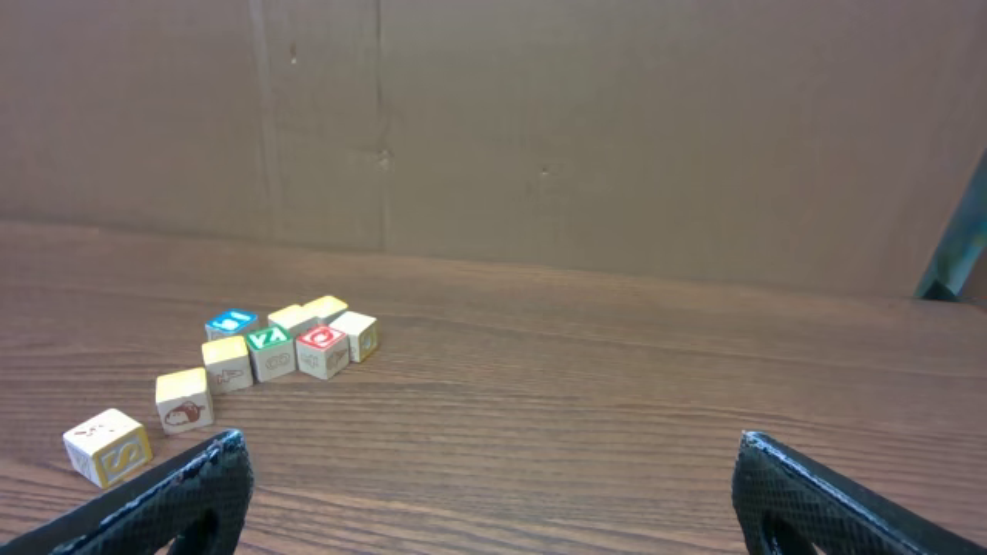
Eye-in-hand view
Query: Tell me the distance from the camera to the pale violin block at [224, 352].
Result: Estimated at 14.9 inches.
Query: Tell me the distance from the camera to the green-faced cube at [269, 341].
Result: Estimated at 15.6 inches.
Query: Tell me the distance from the camera to the yellow-faced cube at [108, 446].
Result: Estimated at 11.5 inches.
